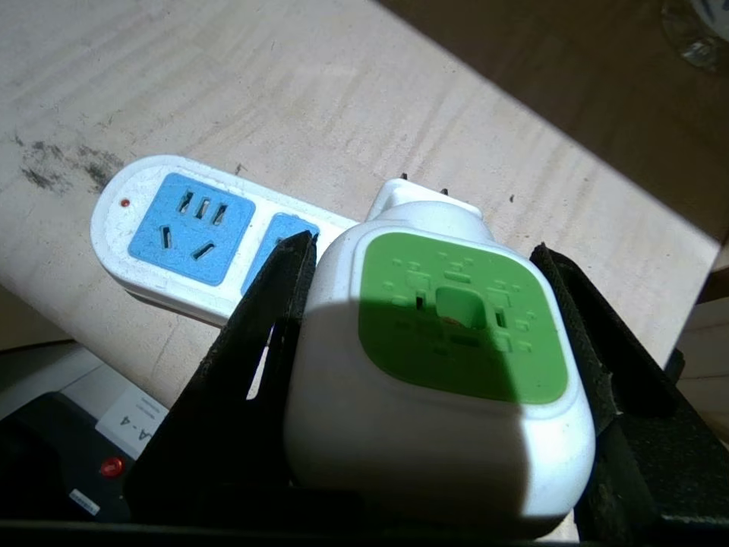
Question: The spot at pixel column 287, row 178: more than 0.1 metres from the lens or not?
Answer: Yes

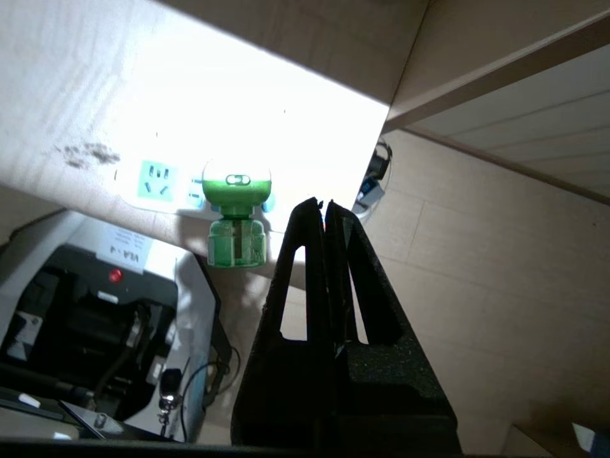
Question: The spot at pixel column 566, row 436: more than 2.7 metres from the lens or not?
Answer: No

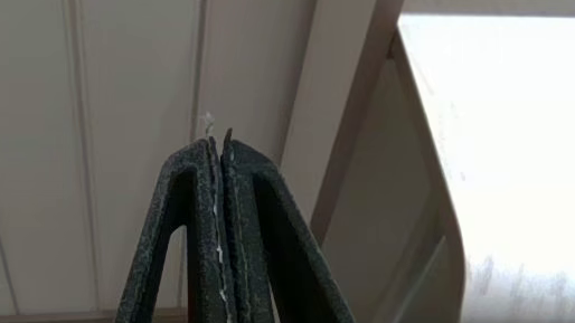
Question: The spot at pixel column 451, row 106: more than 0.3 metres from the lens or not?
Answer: Yes

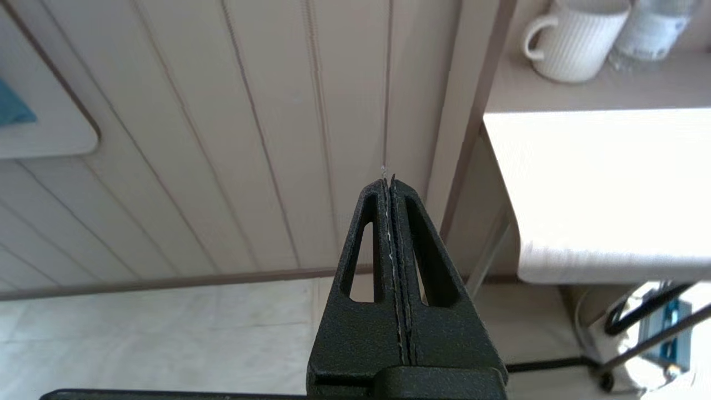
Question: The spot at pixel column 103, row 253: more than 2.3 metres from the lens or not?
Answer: No

